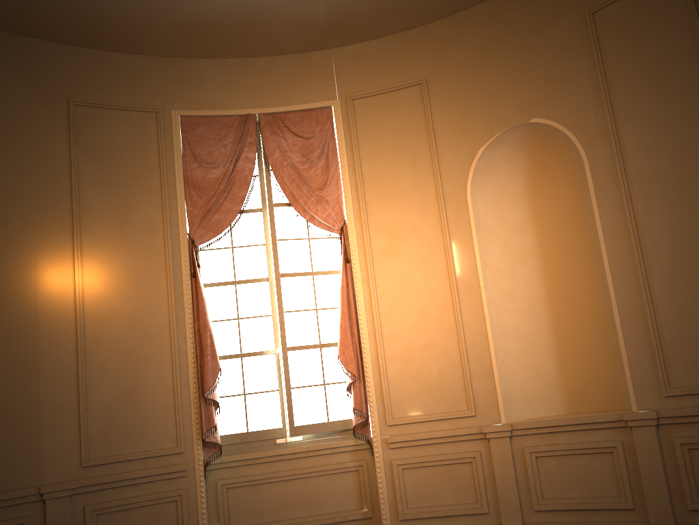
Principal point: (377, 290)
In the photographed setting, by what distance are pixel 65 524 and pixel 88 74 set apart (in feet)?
11.2

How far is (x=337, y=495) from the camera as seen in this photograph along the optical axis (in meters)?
4.91

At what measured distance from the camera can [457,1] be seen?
194 inches

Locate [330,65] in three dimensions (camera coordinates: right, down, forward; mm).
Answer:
(-418, -1981, 5332)

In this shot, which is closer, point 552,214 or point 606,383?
point 606,383

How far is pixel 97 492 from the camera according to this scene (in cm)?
429

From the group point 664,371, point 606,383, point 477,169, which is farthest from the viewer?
point 477,169

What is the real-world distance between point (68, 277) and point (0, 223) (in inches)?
22.8

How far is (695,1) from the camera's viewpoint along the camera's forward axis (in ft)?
12.8

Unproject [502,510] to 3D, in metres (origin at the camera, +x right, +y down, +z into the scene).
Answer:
(0.92, 1.61, 4.42)

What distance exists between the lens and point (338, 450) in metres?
4.96

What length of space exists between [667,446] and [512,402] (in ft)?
3.73

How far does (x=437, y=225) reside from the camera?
4.91 meters

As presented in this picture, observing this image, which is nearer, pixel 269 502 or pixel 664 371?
pixel 664 371

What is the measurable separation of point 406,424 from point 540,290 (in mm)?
1541

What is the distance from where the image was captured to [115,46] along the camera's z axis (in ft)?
16.2

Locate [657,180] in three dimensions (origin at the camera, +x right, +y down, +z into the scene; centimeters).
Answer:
(188, -74, 406)

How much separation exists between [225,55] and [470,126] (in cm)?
222

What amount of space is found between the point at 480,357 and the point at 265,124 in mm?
2685

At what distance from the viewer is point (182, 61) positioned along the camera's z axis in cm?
521

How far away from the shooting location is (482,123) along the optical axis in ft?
16.0

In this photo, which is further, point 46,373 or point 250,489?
point 250,489

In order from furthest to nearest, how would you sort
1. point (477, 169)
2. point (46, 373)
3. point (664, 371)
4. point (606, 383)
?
point (477, 169), point (606, 383), point (46, 373), point (664, 371)
